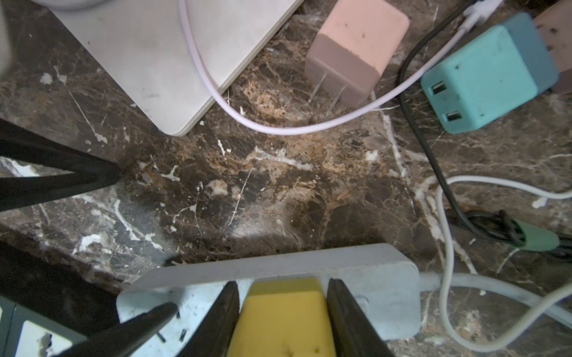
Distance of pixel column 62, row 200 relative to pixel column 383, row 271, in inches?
about 9.0 in
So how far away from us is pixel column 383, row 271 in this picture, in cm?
about 10.9 cm
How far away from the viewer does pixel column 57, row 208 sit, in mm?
about 152 mm
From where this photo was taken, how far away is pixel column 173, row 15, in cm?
about 12.4 cm
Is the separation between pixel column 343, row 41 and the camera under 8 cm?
no
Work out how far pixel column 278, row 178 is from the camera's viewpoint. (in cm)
about 14.1 cm
